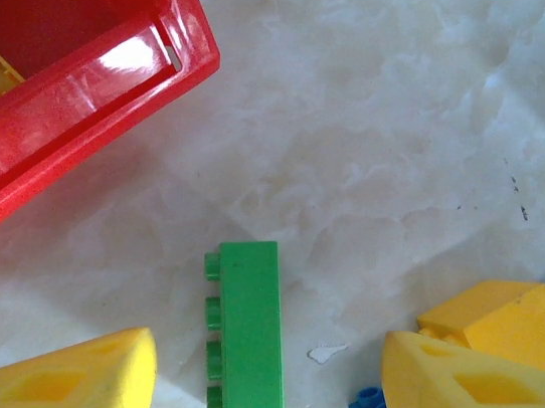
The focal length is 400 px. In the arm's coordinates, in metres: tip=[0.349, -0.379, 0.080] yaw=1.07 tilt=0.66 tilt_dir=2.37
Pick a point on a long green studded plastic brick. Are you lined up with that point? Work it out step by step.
Long green studded plastic brick: pixel (248, 342)
Spot straight below the gripper: (248, 332)
Offset right in the picture ≈ 0.001 m
Offset up in the picture ≈ -0.003 m
Picture right, in the arm's axes = (cos(yaw), sin(yaw)) = (cos(1.07), sin(1.07)) = (0.480, 0.877)
Picture up, in the arm's axes = (-sin(yaw), cos(yaw)) = (-0.877, 0.480)
Move = offset right · picture right + offset up · picture up = 0.001 · (0.480, 0.877) + (-0.003) · (-0.877, 0.480) = (0.003, -0.001) m
Target = tip + move = (0.349, -0.379) + (0.003, -0.001) = (0.352, -0.380) m
Distance to move = √(0.003² + (-0.001)²) = 0.003 m
Lined up (within 0.02 m)? 0.003 < 0.02, so yes
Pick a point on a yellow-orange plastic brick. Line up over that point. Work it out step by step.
Yellow-orange plastic brick: pixel (499, 323)
Spot straight below the gripper: (248, 332)
Offset right in the picture ≈ 0.089 m
Offset up in the picture ≈ 0.002 m
Picture right, in the arm's axes = (cos(yaw), sin(yaw)) = (cos(1.07), sin(1.07)) = (0.480, 0.877)
Picture up, in the arm's axes = (-sin(yaw), cos(yaw)) = (-0.877, 0.480)
Move = offset right · picture right + offset up · picture up = 0.089 · (0.480, 0.877) + 0.002 · (-0.877, 0.480) = (0.041, 0.079) m
Target = tip + move = (0.349, -0.379) + (0.041, 0.079) = (0.390, -0.300) m
Distance to move = √(0.041² + 0.079²) = 0.089 m
Lined up before the move (within 0.02 m)? 0.089 ≥ 0.02, so no
